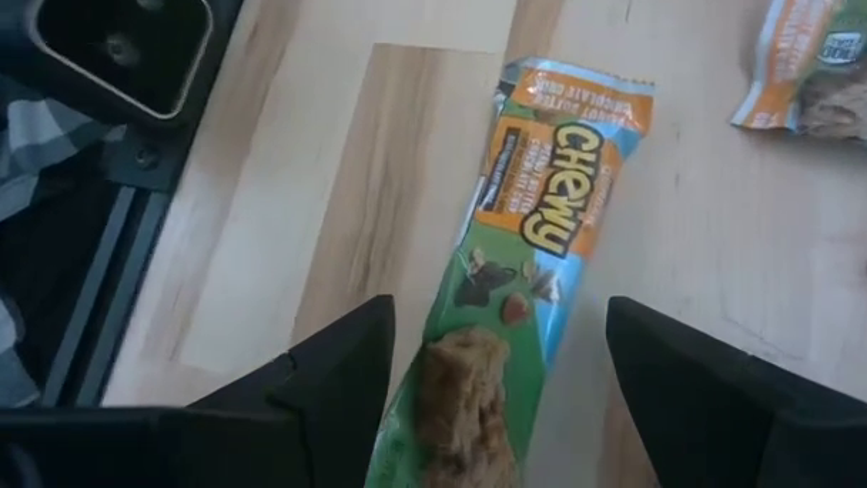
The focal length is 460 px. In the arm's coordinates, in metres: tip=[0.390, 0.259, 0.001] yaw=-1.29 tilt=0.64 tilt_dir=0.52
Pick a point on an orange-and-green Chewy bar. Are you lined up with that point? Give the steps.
Orange-and-green Chewy bar: pixel (539, 231)
Going straight down, the gripper lands at: (502, 314)
Gap right in the image ~ 0.010 m
Gap up in the image ~ 0.019 m
Image right, in the arm's axes = (cos(yaw), sin(yaw)) = (cos(-1.29), sin(-1.29)) = (0.277, -0.961)
Image up, in the arm's axes = (-sin(yaw), cos(yaw)) = (0.961, 0.277)
Move = gap right * image right + gap up * image up = 0.010 * (0.277, -0.961) + 0.019 * (0.961, 0.277) = (0.021, -0.004) m
New position = tip + move = (0.390, 0.259) + (0.021, -0.004) = (0.411, 0.255) m
Distance to move = sqrt(0.021**2 + (-0.004)**2) = 0.021 m
Lined up (within 0.02 m)? 0.021 >= 0.02, so no
